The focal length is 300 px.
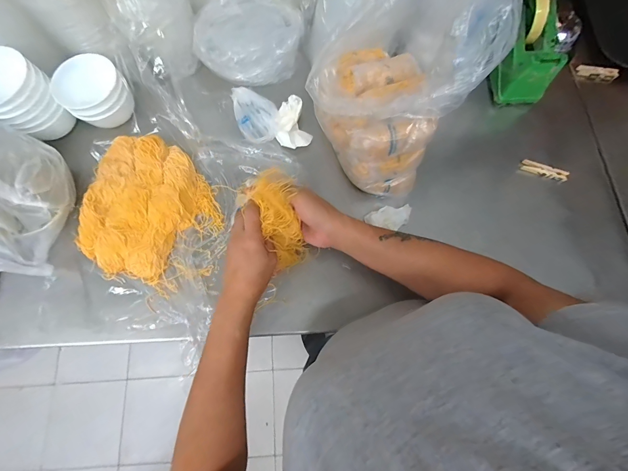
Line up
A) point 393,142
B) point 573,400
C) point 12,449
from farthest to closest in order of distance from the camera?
1. point 12,449
2. point 393,142
3. point 573,400

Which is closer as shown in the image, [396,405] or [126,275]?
[396,405]

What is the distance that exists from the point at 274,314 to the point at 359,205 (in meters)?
0.244

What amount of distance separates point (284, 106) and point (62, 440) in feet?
5.230

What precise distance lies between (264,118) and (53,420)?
1.560 metres

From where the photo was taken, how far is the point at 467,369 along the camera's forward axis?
212 millimetres

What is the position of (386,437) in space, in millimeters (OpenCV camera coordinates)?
(47, 131, 199)

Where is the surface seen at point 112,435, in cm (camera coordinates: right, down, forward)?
(-82.3, 81.5, 124.4)

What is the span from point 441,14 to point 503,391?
511mm

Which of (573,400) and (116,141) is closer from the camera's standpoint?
(573,400)

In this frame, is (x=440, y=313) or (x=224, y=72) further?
(x=224, y=72)

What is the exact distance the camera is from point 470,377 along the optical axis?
20.7 centimetres

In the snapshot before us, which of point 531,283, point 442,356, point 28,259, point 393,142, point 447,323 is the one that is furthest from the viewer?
point 28,259

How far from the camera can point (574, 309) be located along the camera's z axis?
0.259m

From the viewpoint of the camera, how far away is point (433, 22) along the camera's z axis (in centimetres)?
47.3

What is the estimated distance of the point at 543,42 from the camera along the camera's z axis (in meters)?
0.496

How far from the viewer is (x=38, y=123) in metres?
0.494

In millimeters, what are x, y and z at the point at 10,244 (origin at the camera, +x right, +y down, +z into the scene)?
(-448, 14, 444)

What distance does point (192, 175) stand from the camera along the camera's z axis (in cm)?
51.9

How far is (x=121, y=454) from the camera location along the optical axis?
1.230m

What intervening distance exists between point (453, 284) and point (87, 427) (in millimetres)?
1589

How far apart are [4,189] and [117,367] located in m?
1.145

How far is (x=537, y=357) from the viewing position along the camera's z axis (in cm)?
20.3
